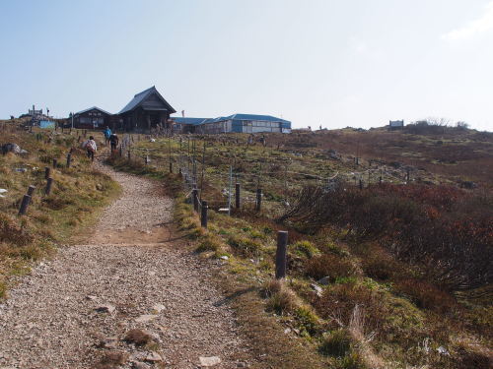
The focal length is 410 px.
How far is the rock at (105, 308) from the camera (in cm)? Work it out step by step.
Opposite edges: (95, 308), (115, 310)
Actual span: about 30.5 cm
Apparent span = sqrt((115 - 95)^2 + (310 - 308)^2) = 20 px
Distance = focal length * actual span / apparent span = 410 * 30.5 / 20 = 625.2 cm
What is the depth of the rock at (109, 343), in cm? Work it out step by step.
Opposite edges: (97, 345), (118, 341)
Actual span: about 25.2 cm
Apparent span = sqrt((118 - 97)^2 + (345 - 341)^2) = 21 px
Distance = focal length * actual span / apparent span = 410 * 25.2 / 21 = 492.0 cm
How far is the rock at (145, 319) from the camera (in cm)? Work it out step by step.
Opposite edges: (135, 319), (157, 317)
Actual span: about 31.5 cm
Apparent span = sqrt((157 - 135)^2 + (319 - 317)^2) = 22 px
Distance = focal length * actual span / apparent span = 410 * 31.5 / 22 = 587.0 cm
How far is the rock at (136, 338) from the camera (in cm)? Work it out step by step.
Opposite edges: (126, 334), (150, 341)
Actual span: about 31.5 cm
Apparent span = sqrt((150 - 126)^2 + (341 - 334)^2) = 25 px
Distance = focal length * actual span / apparent span = 410 * 31.5 / 25 = 516.6 cm
